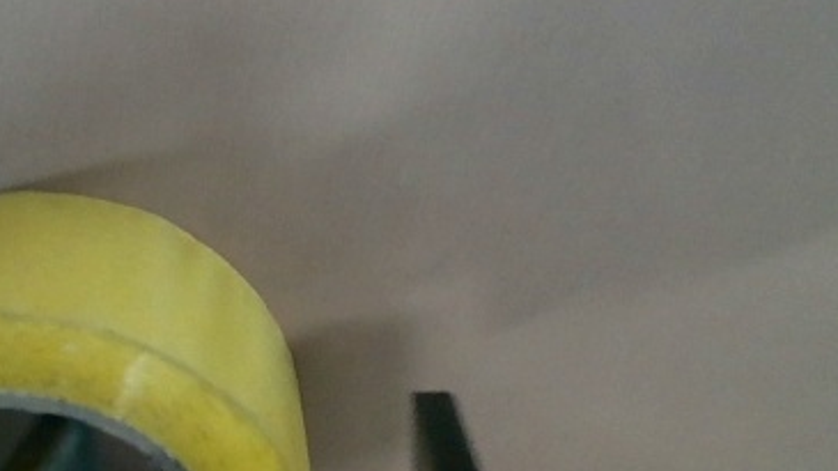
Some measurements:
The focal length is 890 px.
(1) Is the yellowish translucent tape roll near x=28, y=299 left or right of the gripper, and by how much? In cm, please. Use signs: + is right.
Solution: -3.3
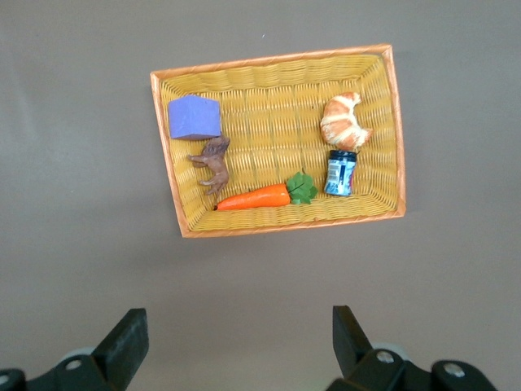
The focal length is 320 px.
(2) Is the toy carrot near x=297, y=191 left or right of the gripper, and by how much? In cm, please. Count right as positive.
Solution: 7.8
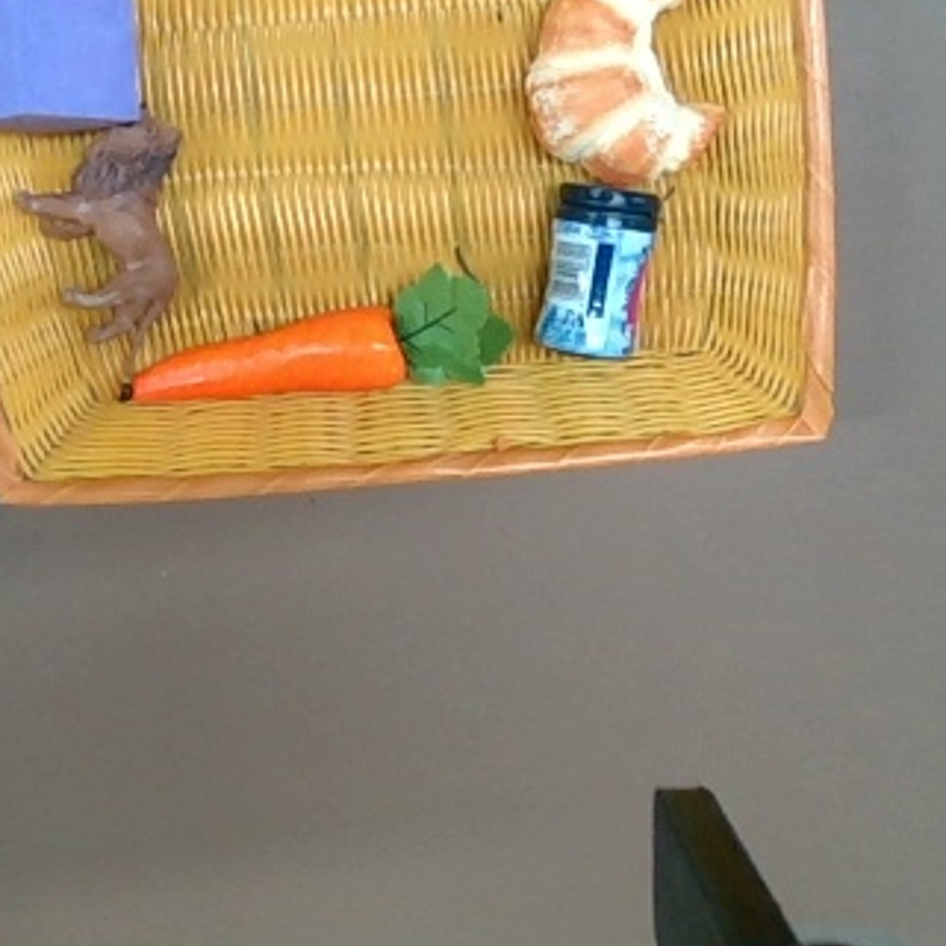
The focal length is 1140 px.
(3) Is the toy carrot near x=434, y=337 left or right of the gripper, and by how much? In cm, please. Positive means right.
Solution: 3.2
